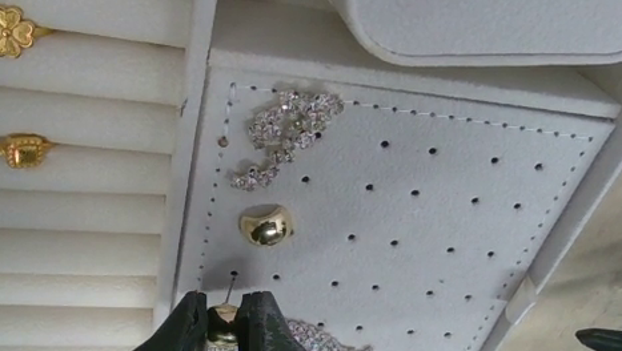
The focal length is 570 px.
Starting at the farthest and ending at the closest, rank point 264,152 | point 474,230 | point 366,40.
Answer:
point 474,230
point 264,152
point 366,40

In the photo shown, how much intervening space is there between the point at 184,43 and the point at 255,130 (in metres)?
0.024

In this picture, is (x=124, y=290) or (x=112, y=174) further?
(x=124, y=290)

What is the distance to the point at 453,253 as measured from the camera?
0.517 ft

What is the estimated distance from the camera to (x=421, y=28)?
0.110 meters

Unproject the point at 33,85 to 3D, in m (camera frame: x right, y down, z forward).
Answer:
(-0.059, -0.019, 0.117)

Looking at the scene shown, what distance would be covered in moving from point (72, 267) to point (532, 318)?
10.12 inches

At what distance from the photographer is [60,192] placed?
13.5 cm

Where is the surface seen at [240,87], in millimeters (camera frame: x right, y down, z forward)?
(-15, -18, 120)

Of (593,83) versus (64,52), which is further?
(593,83)

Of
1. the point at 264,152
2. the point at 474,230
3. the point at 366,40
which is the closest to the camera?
the point at 366,40

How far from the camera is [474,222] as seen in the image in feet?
0.500

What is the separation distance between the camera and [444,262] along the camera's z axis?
0.159 m

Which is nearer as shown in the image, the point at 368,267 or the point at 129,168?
the point at 129,168

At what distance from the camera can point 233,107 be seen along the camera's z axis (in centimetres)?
12.3

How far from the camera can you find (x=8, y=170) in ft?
0.417

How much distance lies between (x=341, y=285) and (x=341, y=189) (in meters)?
0.032

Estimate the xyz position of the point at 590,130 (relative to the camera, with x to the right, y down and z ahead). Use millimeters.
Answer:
(65, -10, 140)

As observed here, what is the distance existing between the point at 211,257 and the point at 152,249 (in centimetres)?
1.7

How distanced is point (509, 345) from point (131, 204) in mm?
261

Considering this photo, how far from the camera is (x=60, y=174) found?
131mm

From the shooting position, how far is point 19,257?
0.463ft

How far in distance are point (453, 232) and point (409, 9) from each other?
67 mm
